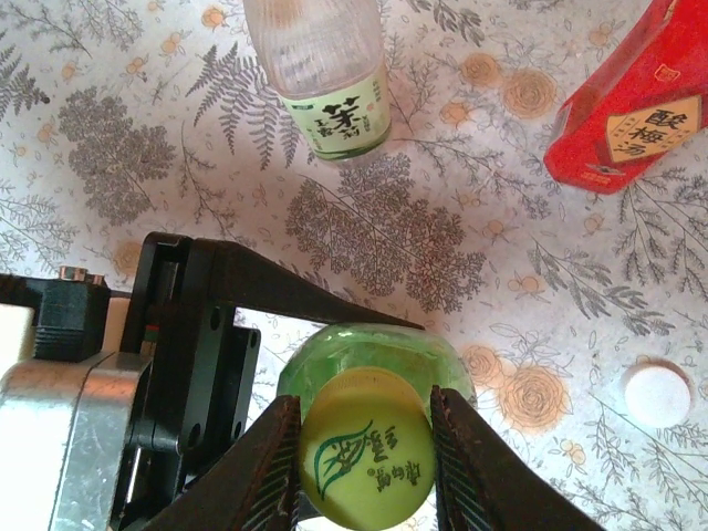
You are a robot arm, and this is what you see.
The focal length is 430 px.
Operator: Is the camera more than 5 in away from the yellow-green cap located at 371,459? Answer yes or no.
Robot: no
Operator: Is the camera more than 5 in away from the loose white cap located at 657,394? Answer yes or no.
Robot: yes
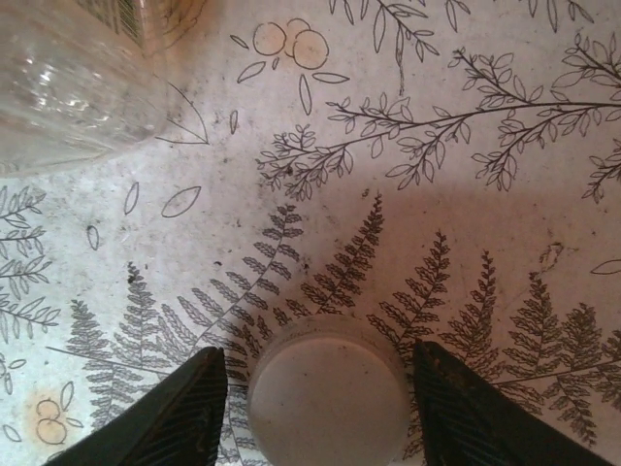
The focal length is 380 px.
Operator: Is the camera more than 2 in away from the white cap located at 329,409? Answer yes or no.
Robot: yes
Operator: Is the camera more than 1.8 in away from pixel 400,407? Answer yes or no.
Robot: yes
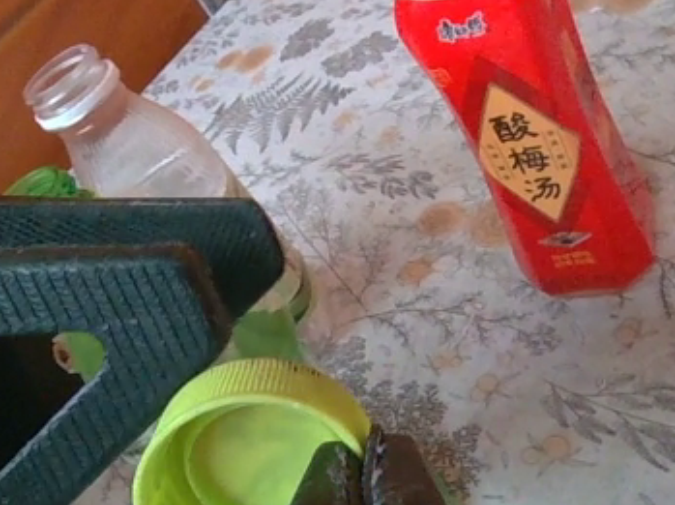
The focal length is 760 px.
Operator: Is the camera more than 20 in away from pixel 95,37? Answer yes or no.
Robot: yes
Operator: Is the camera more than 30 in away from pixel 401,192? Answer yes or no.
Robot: no
